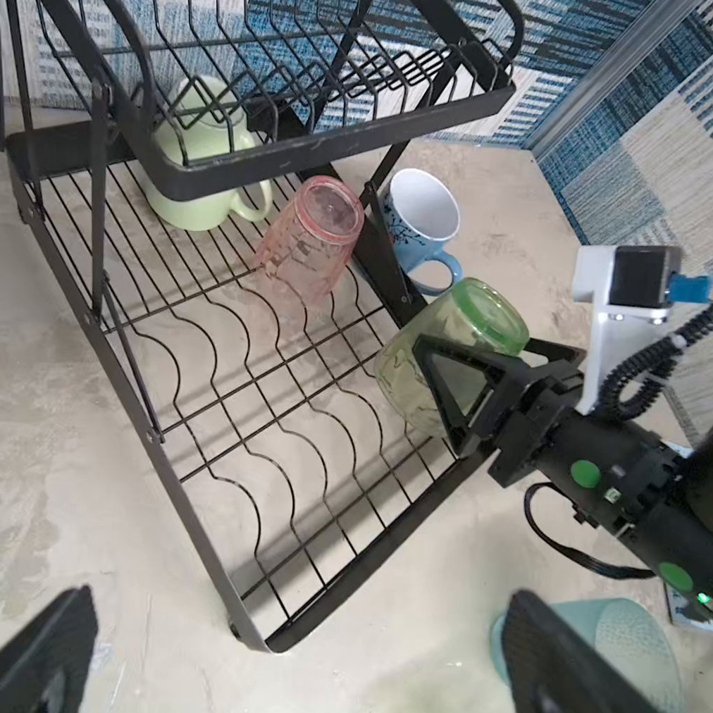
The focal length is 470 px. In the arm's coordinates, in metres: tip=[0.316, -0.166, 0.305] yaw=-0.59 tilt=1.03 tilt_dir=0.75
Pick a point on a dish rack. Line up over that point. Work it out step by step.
Dish rack: pixel (299, 473)
Where the gripper would land: (156, 633)
Error right in the picture ≈ 0.102 m
Error up in the picture ≈ 0.113 m
Picture right, in the arm's axes = (cos(yaw), sin(yaw)) = (cos(-0.59), sin(-0.59)) = (0.831, -0.556)
Picture up, in the arm's axes = (-sin(yaw), cos(yaw)) = (0.556, 0.831)
Move = error right · picture right + error up · picture up = 0.102 · (0.831, -0.556) + 0.113 · (0.556, 0.831) = (0.148, 0.037) m
Goal = tip + move = (0.316, -0.166) + (0.148, 0.037) = (0.464, -0.129) m
Length of the move = √(0.148² + 0.037²) = 0.153 m
Lined up already (within 0.02 m)? 0.153 ≥ 0.02, so no
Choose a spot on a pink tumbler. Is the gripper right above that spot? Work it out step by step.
Pink tumbler: pixel (304, 253)
Where the gripper would land: (156, 633)
Error right in the picture ≈ 0.075 m
Error up in the picture ≈ 0.267 m
Picture right, in the arm's axes = (cos(yaw), sin(yaw)) = (cos(-0.59), sin(-0.59)) = (0.831, -0.556)
Picture up, in the arm's axes = (-sin(yaw), cos(yaw)) = (0.556, 0.831)
Move = error right · picture right + error up · picture up = 0.075 · (0.831, -0.556) + 0.267 · (0.556, 0.831) = (0.211, 0.180) m
Goal = tip + move = (0.316, -0.166) + (0.211, 0.180) = (0.527, 0.014) m
Length of the move = √(0.211² + 0.180²) = 0.277 m
Lined up (within 0.02 m)? 0.277 ≥ 0.02, so no
